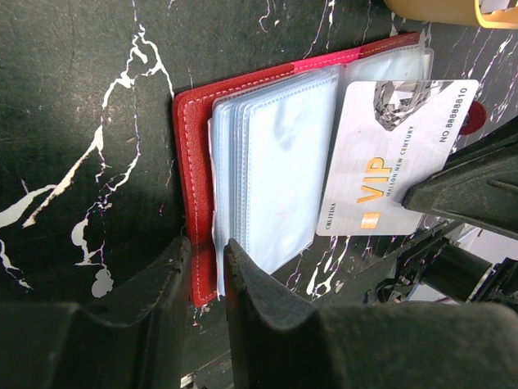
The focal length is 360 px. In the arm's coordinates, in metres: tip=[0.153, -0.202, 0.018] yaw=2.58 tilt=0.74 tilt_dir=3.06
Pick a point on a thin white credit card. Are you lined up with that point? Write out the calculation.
Thin white credit card: pixel (403, 116)
Where the gripper would land, going straight down: (204, 242)
Gap right in the image ≈ 0.087 m
Gap up in the image ≈ 0.044 m
Image right, in the arm's axes = (cos(yaw), sin(yaw)) = (cos(2.58), sin(2.58)) = (-0.846, 0.533)
Image up, in the arm's axes = (-sin(yaw), cos(yaw)) = (-0.533, -0.846)
Move = gap right * image right + gap up * image up = 0.087 * (-0.846, 0.533) + 0.044 * (-0.533, -0.846) = (-0.097, 0.009) m
New position = tip + move = (0.153, -0.202) + (-0.097, 0.009) = (0.056, -0.193) m
Length of the move = sqrt((-0.097)^2 + 0.009^2) = 0.097 m
Lined up (within 0.02 m)? 0.097 >= 0.02, so no
